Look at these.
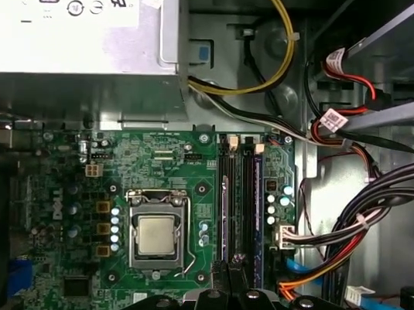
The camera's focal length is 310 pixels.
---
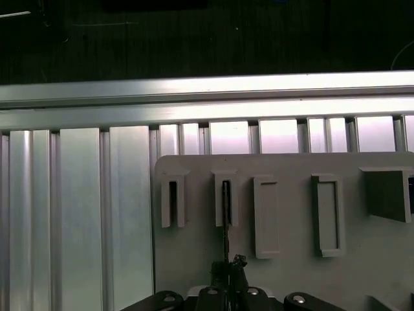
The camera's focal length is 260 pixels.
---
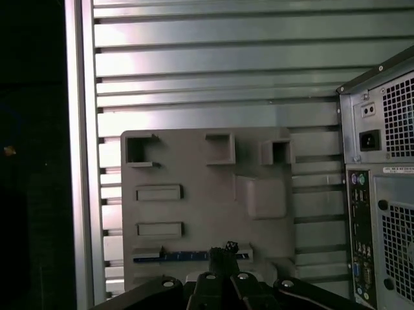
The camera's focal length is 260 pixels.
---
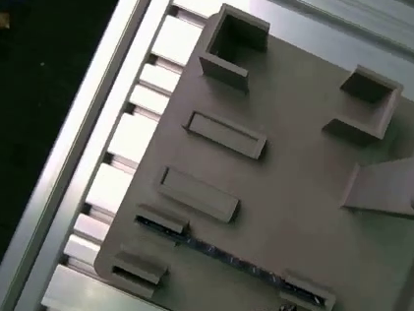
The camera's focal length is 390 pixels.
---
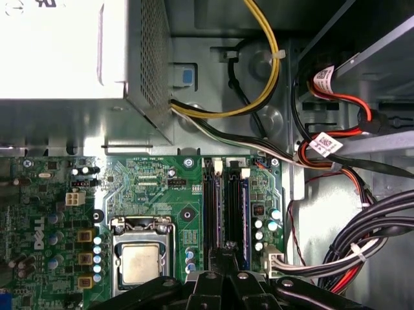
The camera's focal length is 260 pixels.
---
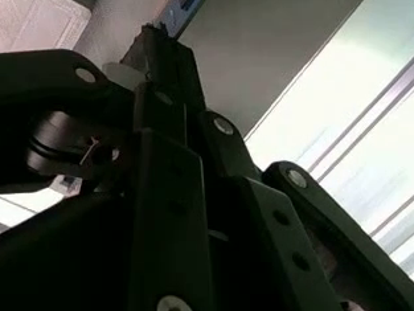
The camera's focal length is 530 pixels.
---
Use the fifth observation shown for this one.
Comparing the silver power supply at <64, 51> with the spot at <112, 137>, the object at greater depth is the spot at <112, 137>.
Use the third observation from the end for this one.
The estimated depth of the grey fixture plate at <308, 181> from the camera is 271 mm.
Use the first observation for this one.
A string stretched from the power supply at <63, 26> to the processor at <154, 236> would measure 179 mm.
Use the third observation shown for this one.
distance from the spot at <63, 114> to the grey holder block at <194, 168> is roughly 1031 mm
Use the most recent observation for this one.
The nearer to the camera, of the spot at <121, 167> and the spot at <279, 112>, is the spot at <121, 167>.
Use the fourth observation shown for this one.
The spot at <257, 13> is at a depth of 292 mm.
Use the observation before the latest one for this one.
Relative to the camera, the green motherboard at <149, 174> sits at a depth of 215 mm.
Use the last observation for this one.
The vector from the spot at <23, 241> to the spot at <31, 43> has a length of 101 mm.
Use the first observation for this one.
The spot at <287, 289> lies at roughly 230 mm from the camera.
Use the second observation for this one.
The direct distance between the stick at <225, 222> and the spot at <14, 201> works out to 165 mm.
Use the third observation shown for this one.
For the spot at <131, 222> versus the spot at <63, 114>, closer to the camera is the spot at <131, 222>.
